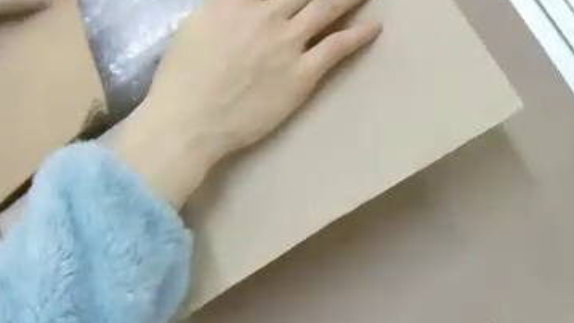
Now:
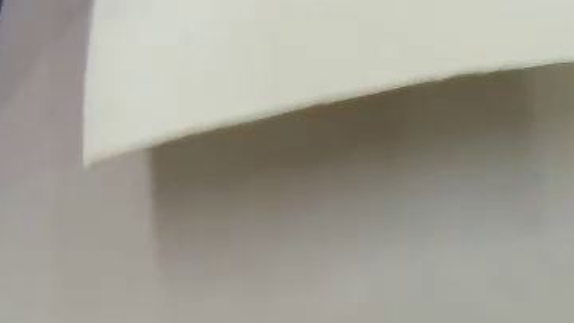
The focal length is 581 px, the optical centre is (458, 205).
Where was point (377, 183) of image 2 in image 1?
[300, 297]
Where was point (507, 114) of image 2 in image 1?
[390, 193]
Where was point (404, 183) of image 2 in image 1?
[323, 289]
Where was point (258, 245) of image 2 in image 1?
out of view
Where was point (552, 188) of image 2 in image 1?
[453, 245]
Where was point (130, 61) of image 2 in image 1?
hidden
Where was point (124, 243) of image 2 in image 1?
out of view
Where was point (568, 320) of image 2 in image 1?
out of view
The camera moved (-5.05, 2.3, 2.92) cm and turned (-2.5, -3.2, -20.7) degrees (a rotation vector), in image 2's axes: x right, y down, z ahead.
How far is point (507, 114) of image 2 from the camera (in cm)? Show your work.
Same point in image 1: (390, 193)
Lens distortion: small
With the camera's turn undone = (390, 193) rotated by (2.5, 3.2, 20.7) degrees = (435, 151)
Shift in x = 435 - 507 = -72 px
Pixels from centre = 435 - 458 = -23 px
Depth = (focal length × move right - pixels from centre × move ahead) / shift = (581 × (-5.05) - (-23) × 2.92) / (-72) = (-2934.05 - (-67.16)) / (-72) = -2866.89 / (-72) = 39.8 cm
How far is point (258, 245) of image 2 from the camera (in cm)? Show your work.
Same point in image 1: out of view, so can't triangulate
Depth ≈ 37.0 cm
